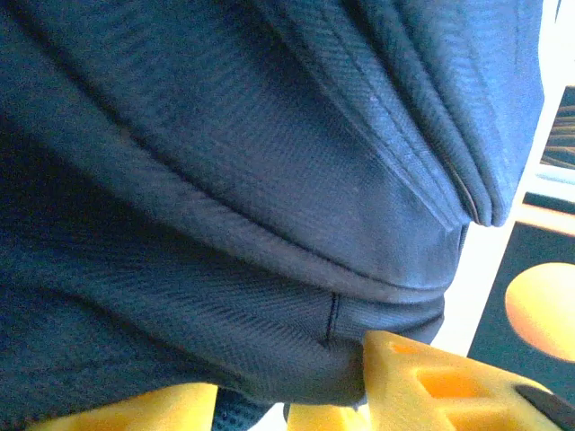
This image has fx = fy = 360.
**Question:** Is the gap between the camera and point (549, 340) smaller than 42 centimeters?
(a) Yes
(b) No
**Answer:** b

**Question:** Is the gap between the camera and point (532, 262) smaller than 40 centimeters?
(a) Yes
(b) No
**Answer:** b

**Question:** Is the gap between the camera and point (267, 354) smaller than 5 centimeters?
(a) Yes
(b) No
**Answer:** b

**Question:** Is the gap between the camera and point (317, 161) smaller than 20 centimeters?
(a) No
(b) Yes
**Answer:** b

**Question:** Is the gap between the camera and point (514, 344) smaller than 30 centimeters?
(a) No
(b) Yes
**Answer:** a

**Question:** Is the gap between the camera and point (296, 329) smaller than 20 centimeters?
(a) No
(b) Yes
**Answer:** b

